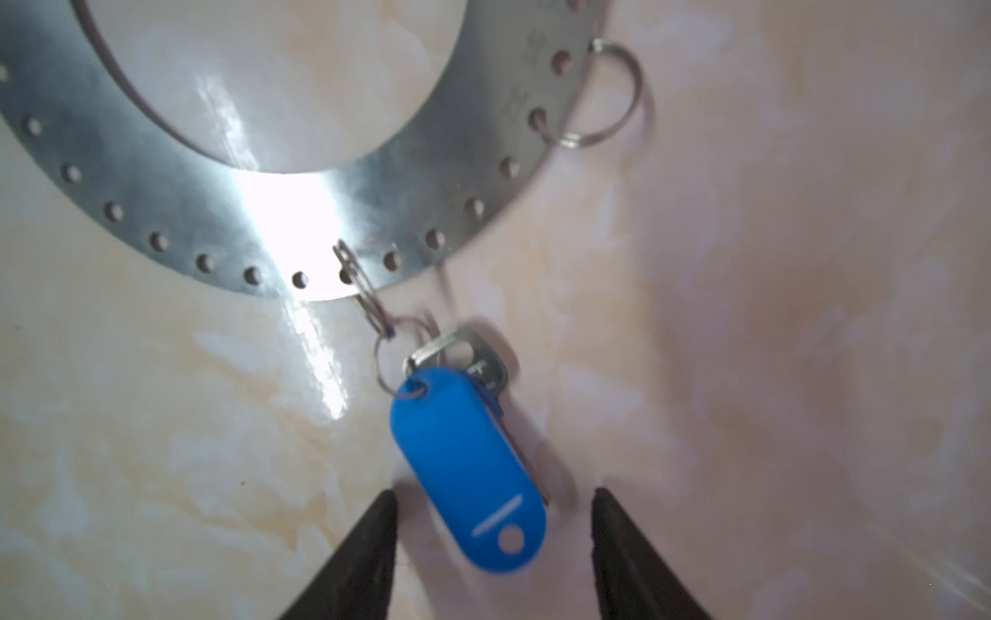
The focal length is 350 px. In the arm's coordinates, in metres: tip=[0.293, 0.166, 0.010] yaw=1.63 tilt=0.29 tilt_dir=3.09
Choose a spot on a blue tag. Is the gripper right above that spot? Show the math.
Blue tag: pixel (456, 448)
Where the gripper would land: (488, 509)
Gap right in the image: about -0.008 m
Gap up in the image: about 0.022 m
Image right, in the arm's axes = (cos(yaw), sin(yaw)) = (cos(1.63), sin(1.63)) = (-0.059, 0.998)
Image up, in the arm's axes = (-sin(yaw), cos(yaw)) = (-0.998, -0.059)
Move = gap right * image right + gap up * image up = -0.008 * (-0.059, 0.998) + 0.022 * (-0.998, -0.059) = (-0.021, -0.009) m
Goal = tip + move = (0.293, 0.166) + (-0.021, -0.009) = (0.272, 0.157) m
Length of the move = sqrt((-0.021)^2 + (-0.009)^2) = 0.023 m
Lined up (within 0.02 m)? 0.023 >= 0.02, so no
